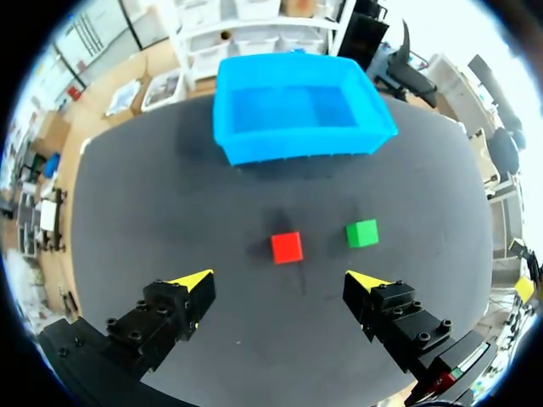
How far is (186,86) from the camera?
3.464 ft

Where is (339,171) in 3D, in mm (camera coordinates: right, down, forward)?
(87, -51, 243)

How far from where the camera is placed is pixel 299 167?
0.784ft

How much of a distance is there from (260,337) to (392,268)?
21.2 centimetres

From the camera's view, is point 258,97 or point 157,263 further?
point 258,97

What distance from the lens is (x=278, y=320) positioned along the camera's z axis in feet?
0.65

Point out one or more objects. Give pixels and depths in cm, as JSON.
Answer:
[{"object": "green cube", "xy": [362, 233], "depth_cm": 19.8}, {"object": "red cube", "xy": [288, 247], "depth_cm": 18.9}, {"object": "empty box", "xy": [298, 144], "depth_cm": 20.5}]

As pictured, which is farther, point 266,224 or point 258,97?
point 258,97

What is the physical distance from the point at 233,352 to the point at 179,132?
342 millimetres

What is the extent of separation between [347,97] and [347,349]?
1.394 ft

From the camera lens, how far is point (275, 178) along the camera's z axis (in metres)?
0.23

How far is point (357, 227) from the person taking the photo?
7.84 inches

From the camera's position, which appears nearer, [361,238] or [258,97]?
[361,238]

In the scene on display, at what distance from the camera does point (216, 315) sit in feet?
0.63

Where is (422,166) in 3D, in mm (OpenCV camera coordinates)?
(285, -81, 264)

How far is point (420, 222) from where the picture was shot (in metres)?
0.24

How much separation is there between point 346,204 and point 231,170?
6.43 inches

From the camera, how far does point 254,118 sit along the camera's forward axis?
0.25m
